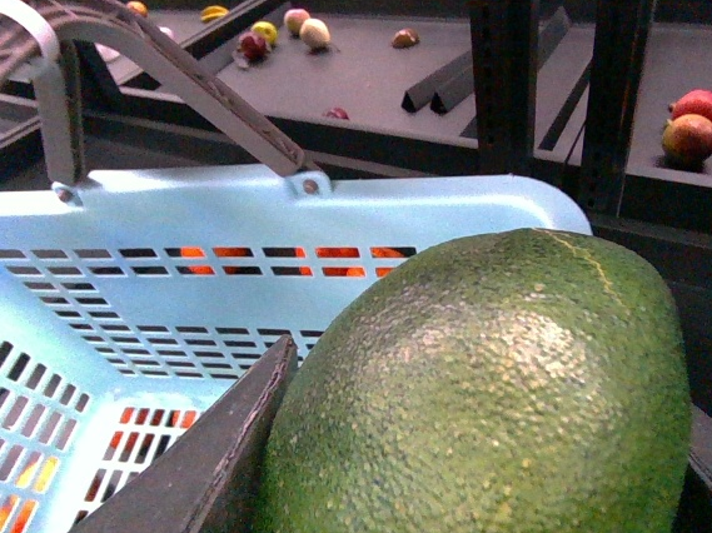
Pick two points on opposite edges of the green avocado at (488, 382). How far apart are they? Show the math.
Real size ~ 5.6 cm
Endpoints: (292, 382), (687, 382)
Size in pixels = 687 - 292 = 395 px
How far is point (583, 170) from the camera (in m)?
0.646
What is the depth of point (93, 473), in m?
0.371
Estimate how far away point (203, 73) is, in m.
0.201
